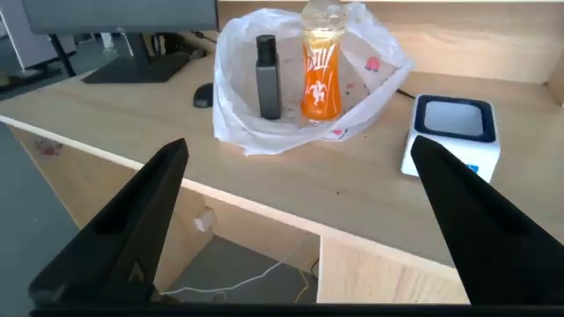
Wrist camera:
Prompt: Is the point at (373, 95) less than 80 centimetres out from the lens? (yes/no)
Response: yes

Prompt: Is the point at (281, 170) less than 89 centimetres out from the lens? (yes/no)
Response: yes

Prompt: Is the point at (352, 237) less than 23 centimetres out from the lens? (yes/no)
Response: no

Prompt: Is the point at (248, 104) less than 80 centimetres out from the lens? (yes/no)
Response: yes

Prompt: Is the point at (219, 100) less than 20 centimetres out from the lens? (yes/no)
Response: no

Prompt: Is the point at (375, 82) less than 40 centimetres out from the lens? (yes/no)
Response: no

